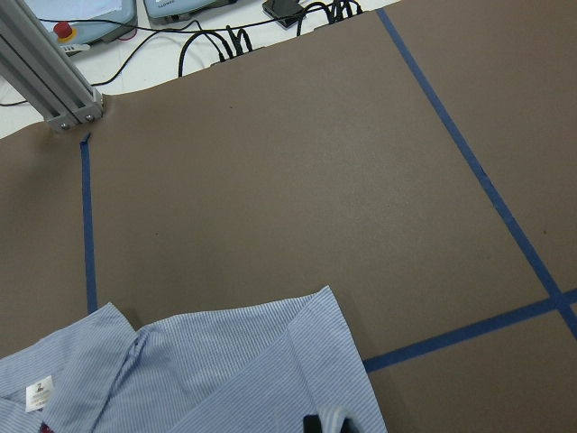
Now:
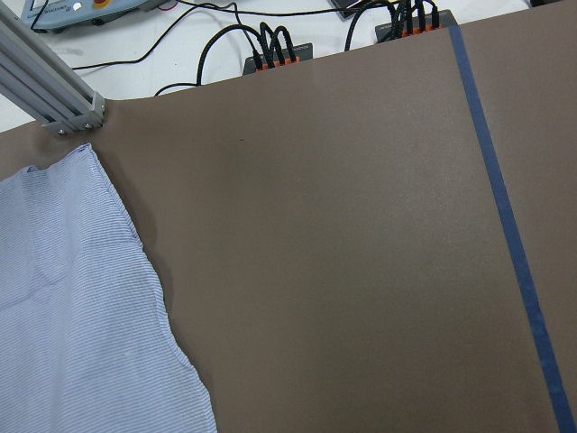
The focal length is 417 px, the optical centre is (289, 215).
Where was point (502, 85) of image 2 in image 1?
[423, 40]
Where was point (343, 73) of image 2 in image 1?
[304, 49]
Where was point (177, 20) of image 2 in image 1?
[139, 46]
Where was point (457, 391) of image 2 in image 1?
[442, 238]
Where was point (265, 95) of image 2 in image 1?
[243, 73]
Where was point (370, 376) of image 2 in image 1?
[376, 245]
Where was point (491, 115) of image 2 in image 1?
[420, 59]
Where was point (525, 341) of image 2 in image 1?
[480, 195]
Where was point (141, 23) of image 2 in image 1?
[105, 52]
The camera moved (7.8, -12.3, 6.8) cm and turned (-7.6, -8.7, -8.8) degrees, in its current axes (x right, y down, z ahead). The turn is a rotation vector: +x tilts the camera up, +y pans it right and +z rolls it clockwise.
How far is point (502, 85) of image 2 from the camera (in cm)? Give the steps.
Same point in image 1: (423, 40)
Lens distortion: small
Corrected for the turn = (423, 40) rotated by (7.6, 8.7, 8.8) degrees = (543, -13)
Parallax in y = -13 - 85 = -98 px
Pixels from centre = -13 - 215 = -228 px
Depth = (focal length * move down - pixels from centre * move ahead) / parallax = (417 * (-12.3) - (-228) * 6.8) / (-98) = (-5129.1 - (-1550.4)) / (-98) = -3578.7 / (-98) = 36.5 cm
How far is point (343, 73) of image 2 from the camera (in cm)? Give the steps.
Same point in image 1: (304, 49)
Lens distortion: small
Corrected for the turn = (304, 49) rotated by (7.6, 8.7, 8.8) degrees = (403, -14)
Parallax in y = -14 - 73 = -87 px
Pixels from centre = -14 - 215 = -229 px
Depth = (focal length * move down - pixels from centre * move ahead) / parallax = (417 * (-12.3) - (-229) * 6.8) / (-87) = (-5129.1 - (-1557.2)) / (-87) = -3571.9 / (-87) = 41.1 cm
